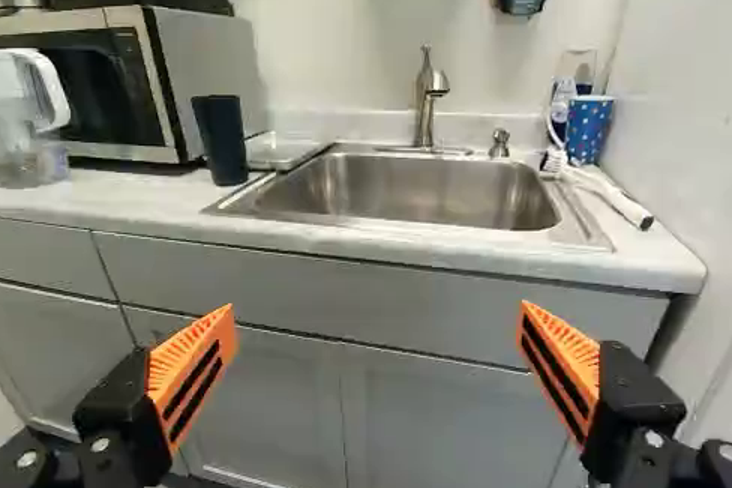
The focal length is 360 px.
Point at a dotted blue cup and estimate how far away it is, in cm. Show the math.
Position in the image: (590, 131)
Edges: (568, 126), (608, 131)
Size in the image = √((608 − 568)² + (131 − 126)²) = 40 px
Real size ≈ 8.4 cm
Depth = focal length × real size ÷ size in the image = 360 × 8.4 ÷ 40 = 75.6 cm
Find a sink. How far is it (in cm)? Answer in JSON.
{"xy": [407, 189], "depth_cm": 95.2}
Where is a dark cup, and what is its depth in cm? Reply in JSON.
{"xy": [219, 140], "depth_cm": 68.1}
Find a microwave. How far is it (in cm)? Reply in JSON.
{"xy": [204, 68], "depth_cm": 80.2}
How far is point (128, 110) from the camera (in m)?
0.746
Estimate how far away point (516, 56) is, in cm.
90.8
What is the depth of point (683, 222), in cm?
48.3
